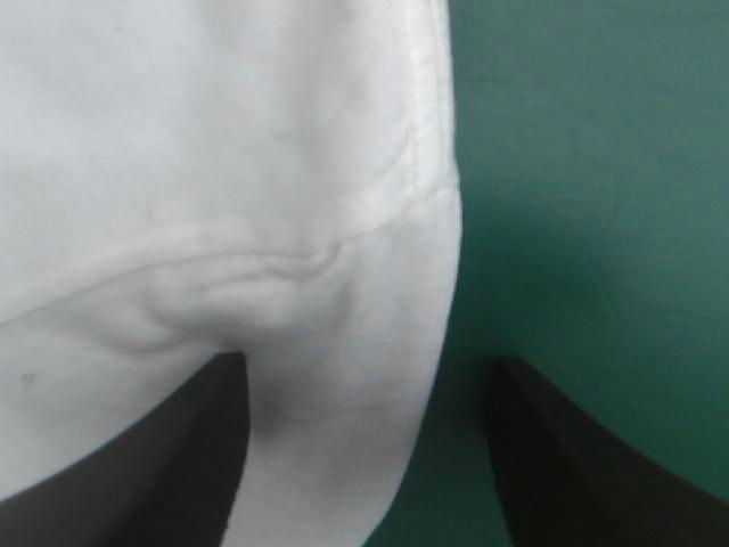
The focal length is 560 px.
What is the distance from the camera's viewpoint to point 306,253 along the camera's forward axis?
10.6cm

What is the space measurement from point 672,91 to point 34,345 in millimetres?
127

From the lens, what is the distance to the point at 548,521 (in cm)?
8.9

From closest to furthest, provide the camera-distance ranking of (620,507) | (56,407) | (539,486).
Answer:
(620,507) < (539,486) < (56,407)

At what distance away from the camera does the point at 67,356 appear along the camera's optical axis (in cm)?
11.5

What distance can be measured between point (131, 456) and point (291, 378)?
0.041 m

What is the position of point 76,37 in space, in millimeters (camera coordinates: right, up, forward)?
(-47, 35, 94)

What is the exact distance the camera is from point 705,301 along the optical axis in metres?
0.106

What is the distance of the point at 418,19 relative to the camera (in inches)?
3.62

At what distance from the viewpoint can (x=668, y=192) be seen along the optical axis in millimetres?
99

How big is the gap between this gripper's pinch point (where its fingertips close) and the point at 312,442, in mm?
16

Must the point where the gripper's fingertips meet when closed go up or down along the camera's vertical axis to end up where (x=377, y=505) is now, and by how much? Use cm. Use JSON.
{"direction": "down", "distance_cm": 2.6}

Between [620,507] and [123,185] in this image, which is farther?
[123,185]

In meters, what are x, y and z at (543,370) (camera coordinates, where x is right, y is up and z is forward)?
(0.036, -0.025, 0.113)

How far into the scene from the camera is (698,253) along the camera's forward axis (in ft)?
0.336

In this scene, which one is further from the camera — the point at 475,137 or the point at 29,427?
the point at 29,427

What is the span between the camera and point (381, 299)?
10.8 centimetres

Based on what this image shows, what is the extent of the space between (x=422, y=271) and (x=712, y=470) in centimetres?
7.8

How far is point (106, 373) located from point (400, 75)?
0.274 ft

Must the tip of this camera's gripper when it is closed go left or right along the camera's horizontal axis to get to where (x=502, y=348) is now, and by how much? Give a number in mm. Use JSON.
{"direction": "right", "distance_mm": 26}

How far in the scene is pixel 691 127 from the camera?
3.72 inches

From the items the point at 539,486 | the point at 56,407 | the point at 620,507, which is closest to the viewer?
the point at 620,507

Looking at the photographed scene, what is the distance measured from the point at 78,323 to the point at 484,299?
8.0 cm

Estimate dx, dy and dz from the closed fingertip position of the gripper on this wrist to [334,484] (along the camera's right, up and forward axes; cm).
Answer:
(-0.8, -2.1, 0.4)

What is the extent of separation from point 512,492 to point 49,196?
0.101 metres

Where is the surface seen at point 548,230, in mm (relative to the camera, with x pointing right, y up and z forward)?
(33, 3, 102)

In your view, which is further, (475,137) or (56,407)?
(56,407)
